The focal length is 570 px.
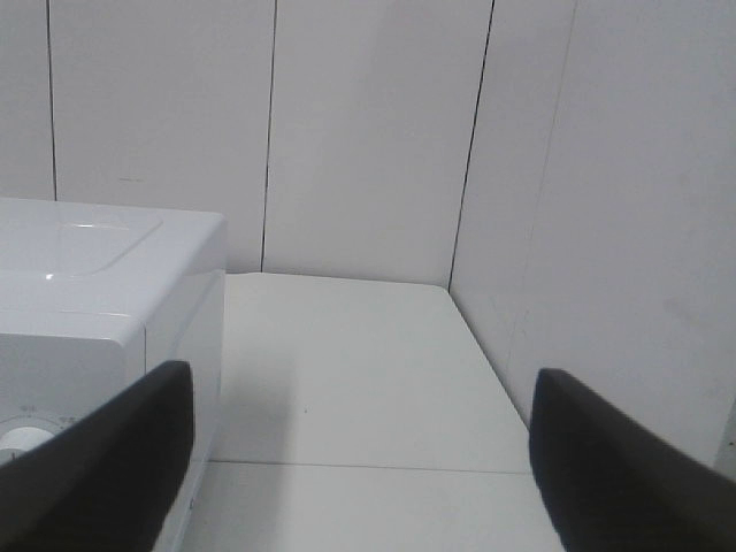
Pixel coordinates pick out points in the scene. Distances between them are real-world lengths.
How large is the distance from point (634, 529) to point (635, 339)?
454mm

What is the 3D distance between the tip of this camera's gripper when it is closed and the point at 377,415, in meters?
0.589

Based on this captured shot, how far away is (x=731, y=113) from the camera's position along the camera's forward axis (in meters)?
0.396

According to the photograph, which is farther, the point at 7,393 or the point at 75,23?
the point at 75,23

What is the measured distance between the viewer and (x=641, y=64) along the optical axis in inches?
20.03

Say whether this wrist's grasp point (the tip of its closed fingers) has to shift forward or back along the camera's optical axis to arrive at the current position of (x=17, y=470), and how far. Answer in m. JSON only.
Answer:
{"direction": "back", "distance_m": 0.046}

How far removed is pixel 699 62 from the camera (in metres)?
0.432

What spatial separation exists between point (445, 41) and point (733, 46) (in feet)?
1.863

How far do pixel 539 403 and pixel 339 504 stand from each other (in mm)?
474

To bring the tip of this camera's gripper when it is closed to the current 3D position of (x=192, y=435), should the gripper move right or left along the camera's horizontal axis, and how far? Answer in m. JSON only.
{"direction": "left", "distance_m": 0.037}

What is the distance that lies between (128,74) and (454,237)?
0.596 m

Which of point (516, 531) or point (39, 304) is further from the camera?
point (516, 531)

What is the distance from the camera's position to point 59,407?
290 millimetres

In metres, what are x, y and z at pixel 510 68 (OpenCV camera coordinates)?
(0.203, -0.269, 0.830)

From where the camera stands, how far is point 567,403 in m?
0.104

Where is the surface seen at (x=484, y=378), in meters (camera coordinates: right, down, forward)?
(0.162, 0.171, 0.803)

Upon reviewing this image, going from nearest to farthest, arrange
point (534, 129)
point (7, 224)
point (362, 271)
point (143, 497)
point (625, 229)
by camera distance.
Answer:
point (143, 497), point (7, 224), point (625, 229), point (534, 129), point (362, 271)

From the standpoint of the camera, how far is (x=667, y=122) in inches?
18.32

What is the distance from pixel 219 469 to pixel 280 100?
581 mm

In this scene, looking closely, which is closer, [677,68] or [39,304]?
[39,304]

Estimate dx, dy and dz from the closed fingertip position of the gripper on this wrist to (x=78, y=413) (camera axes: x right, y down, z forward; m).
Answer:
(-0.146, 0.048, 0.173)

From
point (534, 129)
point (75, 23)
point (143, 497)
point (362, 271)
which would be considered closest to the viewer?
point (143, 497)

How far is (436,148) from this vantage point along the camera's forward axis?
3.188ft

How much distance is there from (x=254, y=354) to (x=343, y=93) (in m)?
0.436

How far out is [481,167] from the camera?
92.1 centimetres

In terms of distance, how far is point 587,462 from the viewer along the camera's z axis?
0.319ft

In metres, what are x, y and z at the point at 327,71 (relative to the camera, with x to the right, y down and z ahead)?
(-0.066, -0.293, 0.916)
